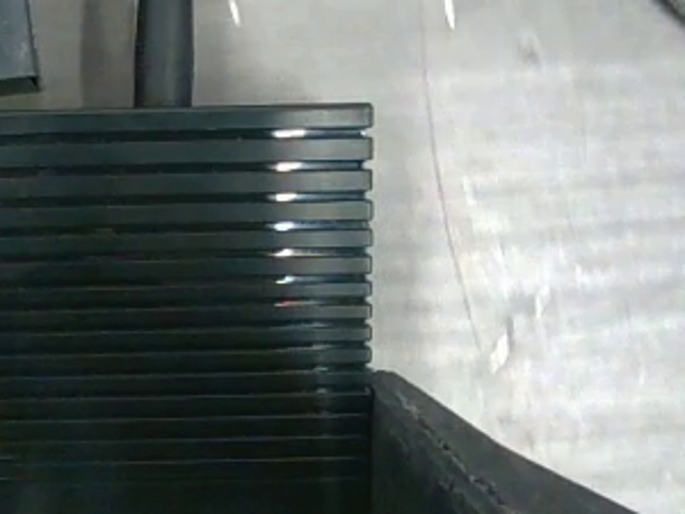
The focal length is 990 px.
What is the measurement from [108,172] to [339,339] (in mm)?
39

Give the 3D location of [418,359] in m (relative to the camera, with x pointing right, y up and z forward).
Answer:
(0.012, -0.017, 0.172)

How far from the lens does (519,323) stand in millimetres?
176

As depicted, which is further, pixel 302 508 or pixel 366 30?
pixel 366 30

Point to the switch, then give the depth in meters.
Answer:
(124, 318), 0.132 meters

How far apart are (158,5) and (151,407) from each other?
0.06m

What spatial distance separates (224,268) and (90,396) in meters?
0.03

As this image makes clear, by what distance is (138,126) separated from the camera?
13.1cm

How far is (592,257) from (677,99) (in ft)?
0.10

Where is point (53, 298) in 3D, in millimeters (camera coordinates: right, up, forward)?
(-39, -6, 130)

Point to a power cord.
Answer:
(163, 35)

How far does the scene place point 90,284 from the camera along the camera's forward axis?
0.429 ft

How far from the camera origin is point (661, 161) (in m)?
0.18

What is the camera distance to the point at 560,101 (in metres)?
0.17

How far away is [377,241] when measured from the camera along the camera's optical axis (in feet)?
0.55

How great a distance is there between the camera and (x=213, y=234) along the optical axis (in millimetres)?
135

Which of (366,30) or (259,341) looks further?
(366,30)

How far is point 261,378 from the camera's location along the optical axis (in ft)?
0.45
